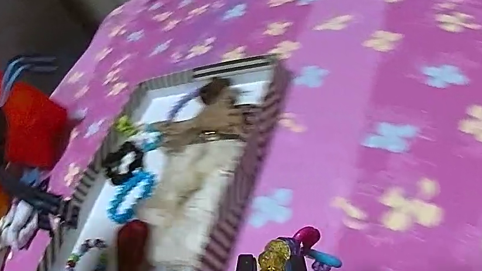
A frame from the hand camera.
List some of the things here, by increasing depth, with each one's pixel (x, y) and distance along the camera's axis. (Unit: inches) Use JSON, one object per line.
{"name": "cream lace fabric", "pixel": [181, 211], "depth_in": 12.3}
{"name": "blue beaded bracelet", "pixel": [116, 212], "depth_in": 15.4}
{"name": "black scrunchie", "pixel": [112, 163], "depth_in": 17.1}

